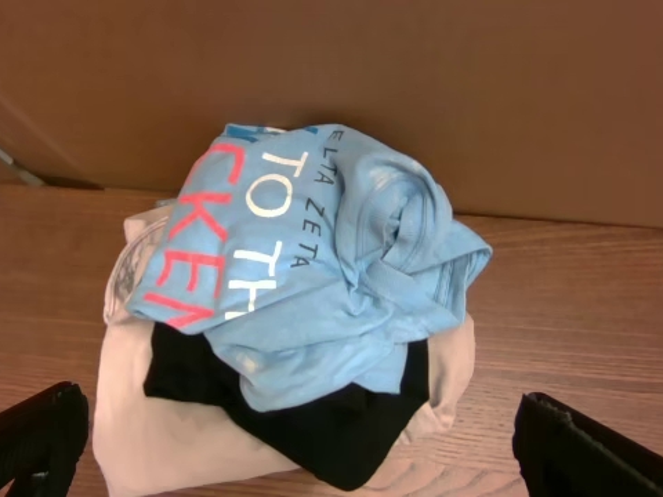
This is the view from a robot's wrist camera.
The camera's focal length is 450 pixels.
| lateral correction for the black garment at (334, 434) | Right |
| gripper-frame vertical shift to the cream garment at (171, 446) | 21.7 cm down |
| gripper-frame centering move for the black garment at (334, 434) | 2.3 cm right, then 18.9 cm down |
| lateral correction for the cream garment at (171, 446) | Left |
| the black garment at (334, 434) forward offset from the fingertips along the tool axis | 16.1 cm |
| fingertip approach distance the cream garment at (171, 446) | 17.2 cm |
